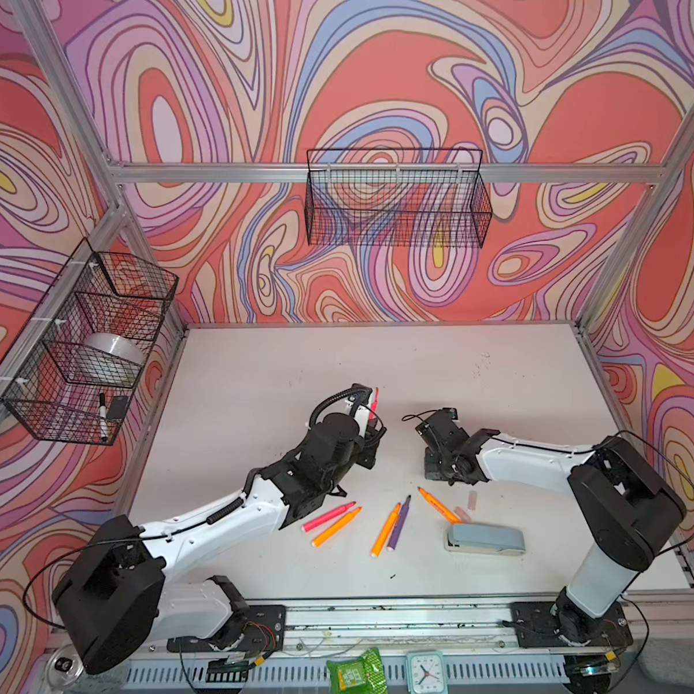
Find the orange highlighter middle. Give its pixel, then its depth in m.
(379, 544), 0.835 m
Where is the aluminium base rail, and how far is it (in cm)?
(476, 637), 73.9 cm
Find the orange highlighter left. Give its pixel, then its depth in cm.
(336, 526), 85.9 cm
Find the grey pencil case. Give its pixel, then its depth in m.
(472, 538), 0.795 m
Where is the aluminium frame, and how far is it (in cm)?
(128, 216), 96.9 cm
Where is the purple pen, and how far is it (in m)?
(395, 532), 0.848 m
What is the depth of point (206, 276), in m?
1.140
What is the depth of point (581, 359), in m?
1.175
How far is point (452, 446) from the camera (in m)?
0.741
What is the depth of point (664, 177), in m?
0.931
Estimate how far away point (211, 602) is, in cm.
59.6
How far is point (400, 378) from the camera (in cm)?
111.4
